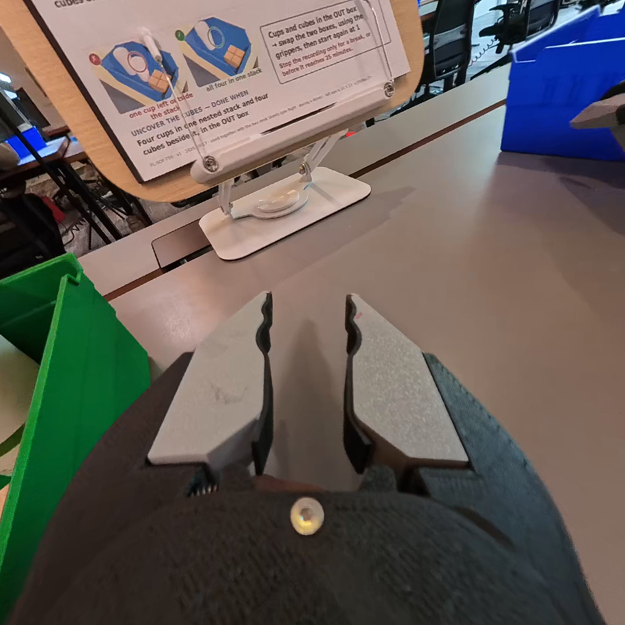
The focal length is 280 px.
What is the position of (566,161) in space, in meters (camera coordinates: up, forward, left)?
(0.173, 0.333, -0.294)

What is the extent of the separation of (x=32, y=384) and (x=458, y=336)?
0.978 ft

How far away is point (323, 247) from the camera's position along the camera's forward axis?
0.32 metres

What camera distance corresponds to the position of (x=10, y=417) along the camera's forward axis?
0.17 metres

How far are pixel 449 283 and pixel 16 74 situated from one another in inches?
323.56

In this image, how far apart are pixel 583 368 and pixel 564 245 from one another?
0.13 metres

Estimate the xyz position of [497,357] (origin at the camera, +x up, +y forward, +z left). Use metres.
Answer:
(-0.030, 0.185, -0.122)

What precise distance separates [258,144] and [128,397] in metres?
0.22

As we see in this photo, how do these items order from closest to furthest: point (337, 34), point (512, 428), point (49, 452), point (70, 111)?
point (49, 452) → point (512, 428) → point (70, 111) → point (337, 34)

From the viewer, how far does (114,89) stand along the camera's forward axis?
208mm

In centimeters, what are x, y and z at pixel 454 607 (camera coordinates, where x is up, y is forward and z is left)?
(-4.3, 3.9, -2.0)

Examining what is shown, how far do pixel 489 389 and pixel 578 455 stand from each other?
0.155 ft

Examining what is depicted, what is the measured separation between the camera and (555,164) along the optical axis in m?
0.33

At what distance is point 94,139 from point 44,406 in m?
0.20

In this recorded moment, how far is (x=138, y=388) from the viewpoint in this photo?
201 mm

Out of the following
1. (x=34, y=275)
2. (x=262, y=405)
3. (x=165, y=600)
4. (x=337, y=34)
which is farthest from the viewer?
(x=337, y=34)

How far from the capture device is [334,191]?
0.41 meters

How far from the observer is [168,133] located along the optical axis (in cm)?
22.6

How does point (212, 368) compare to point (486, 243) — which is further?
point (486, 243)

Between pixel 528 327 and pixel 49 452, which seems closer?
pixel 49 452

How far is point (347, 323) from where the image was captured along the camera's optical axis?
121 millimetres

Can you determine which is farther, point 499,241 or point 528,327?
point 499,241

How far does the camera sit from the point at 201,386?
0.261ft
